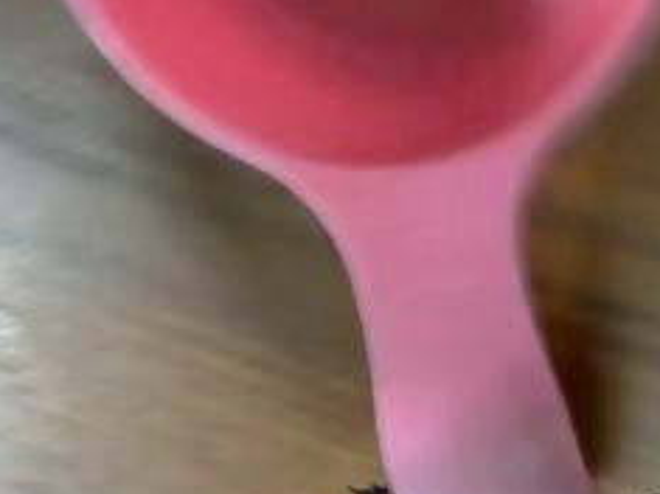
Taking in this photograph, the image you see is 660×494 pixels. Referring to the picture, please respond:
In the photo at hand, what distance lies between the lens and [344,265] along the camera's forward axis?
0.326ft

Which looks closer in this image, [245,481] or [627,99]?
[627,99]

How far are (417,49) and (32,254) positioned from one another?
4.9cm

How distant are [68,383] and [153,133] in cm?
3.4

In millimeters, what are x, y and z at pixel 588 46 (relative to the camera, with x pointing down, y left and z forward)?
(-19, -25, 84)

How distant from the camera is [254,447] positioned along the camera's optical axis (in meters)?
0.11

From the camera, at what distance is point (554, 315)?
0.10 metres

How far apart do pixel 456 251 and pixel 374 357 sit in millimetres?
16

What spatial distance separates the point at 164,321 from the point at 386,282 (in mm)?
27

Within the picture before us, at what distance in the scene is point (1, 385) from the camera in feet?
0.39

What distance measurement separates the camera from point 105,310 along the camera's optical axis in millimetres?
110

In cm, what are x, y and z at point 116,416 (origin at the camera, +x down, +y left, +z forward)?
(2.0, 2.4, 11.5)

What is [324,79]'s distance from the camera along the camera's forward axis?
0.09m

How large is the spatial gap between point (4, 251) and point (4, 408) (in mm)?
21

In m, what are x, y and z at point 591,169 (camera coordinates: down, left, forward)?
(-0.008, -0.026, 0.088)

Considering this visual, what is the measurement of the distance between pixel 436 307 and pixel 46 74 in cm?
4.6

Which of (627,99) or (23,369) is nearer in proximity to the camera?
(627,99)

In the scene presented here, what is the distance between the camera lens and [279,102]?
0.09m

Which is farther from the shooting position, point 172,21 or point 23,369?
point 23,369

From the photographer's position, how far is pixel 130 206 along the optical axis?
104 mm

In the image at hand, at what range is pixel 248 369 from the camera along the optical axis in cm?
10.8
